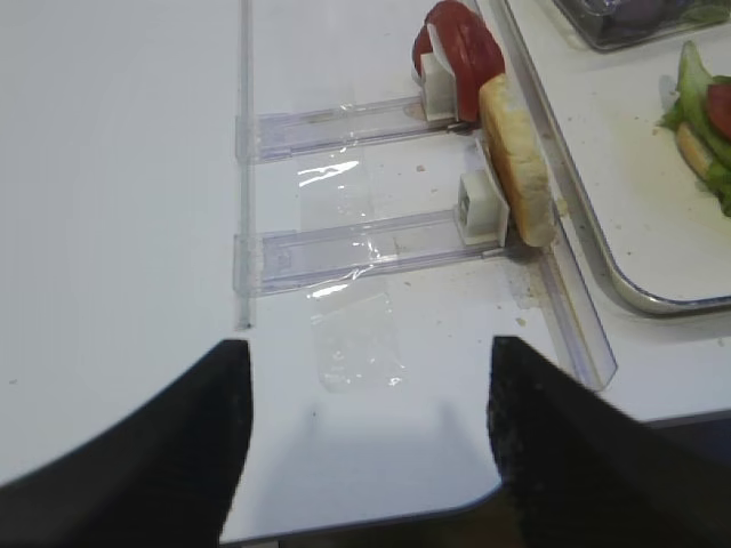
To have my jaws aim straight at the tomato slice near column 714, row 107, which way in my camera view: up or down?
It has to go up to point at the tomato slice near column 714, row 107.

Relative to my gripper, is the tomato slice near column 714, row 107 on the left or the right?
Going by the photo, right.

How much more must the gripper move forward for its fingers to be level with the tomato slice near column 714, row 107, in millimetres?
Around 217 mm forward.

